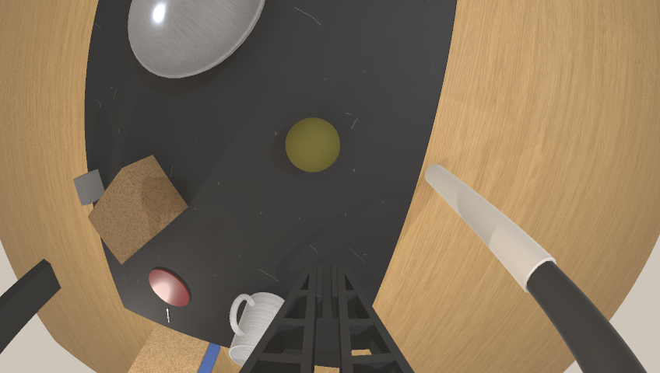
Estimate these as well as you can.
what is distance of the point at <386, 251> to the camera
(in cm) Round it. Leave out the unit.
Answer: 36
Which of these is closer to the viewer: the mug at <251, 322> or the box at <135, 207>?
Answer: box
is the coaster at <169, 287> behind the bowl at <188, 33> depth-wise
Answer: yes
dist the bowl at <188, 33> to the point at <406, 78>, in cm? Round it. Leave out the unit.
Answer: 29
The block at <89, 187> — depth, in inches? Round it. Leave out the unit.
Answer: 12
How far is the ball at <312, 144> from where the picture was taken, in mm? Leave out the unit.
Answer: 252
